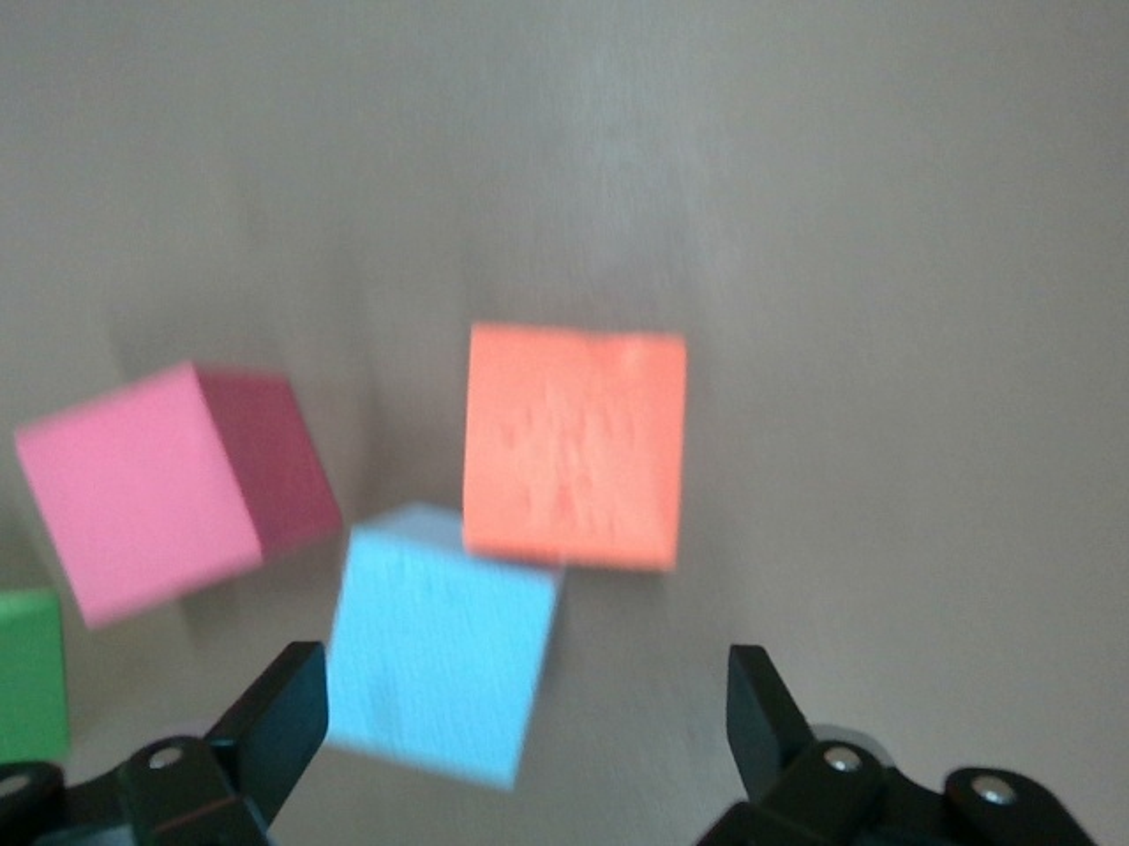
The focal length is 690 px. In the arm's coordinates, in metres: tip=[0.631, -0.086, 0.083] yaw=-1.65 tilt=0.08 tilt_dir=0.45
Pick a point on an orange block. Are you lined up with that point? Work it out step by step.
Orange block: at (574, 413)
Going straight down, the gripper lands at: (537, 649)
Error right in the image ≈ 0.012 m
Error up in the image ≈ 0.066 m
Image right, in the arm's axes = (cos(yaw), sin(yaw)) = (cos(-1.65), sin(-1.65)) = (-0.079, -0.997)
Image up, in the arm's axes = (-sin(yaw), cos(yaw)) = (0.997, -0.079)
Move = error right · image right + error up · image up = 0.012 · (-0.079, -0.997) + 0.066 · (0.997, -0.079) = (0.065, -0.017) m
Goal = tip + move = (0.631, -0.086) + (0.065, -0.017) = (0.696, -0.103) m
Distance to move = √(0.065² + (-0.017)²) = 0.067 m
Lined up (within 0.02 m)? 0.067 ≥ 0.02, so no
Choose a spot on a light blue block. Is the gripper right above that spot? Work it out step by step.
Light blue block: at (441, 630)
Going straight down, the gripper lands at: (537, 649)
Error right in the image ≈ -0.028 m
Error up in the image ≈ 0.006 m
Image right, in the arm's axes = (cos(yaw), sin(yaw)) = (cos(-1.65), sin(-1.65)) = (-0.079, -0.997)
Image up, in the arm's axes = (-sin(yaw), cos(yaw)) = (0.997, -0.079)
Move = error right · image right + error up · image up = -0.028 · (-0.079, -0.997) + 0.006 · (0.997, -0.079) = (0.008, 0.027) m
Goal = tip + move = (0.631, -0.086) + (0.008, 0.027) = (0.639, -0.059) m
Distance to move = √(0.008² + 0.027²) = 0.028 m
Lined up (within 0.02 m)? 0.028 ≥ 0.02, so no
